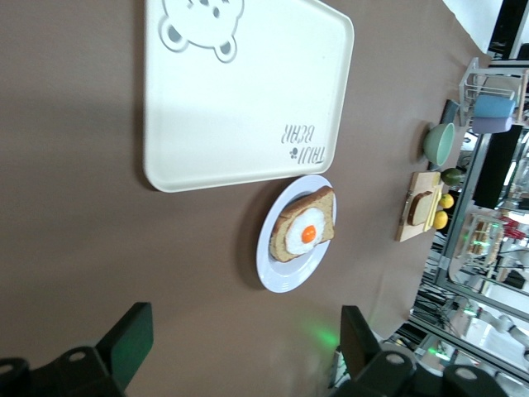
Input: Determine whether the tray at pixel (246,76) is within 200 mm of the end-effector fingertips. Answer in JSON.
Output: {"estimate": false}
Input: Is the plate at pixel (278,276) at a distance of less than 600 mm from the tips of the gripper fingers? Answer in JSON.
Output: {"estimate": true}
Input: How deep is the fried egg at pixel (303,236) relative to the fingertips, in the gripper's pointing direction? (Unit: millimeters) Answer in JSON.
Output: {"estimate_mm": 393}
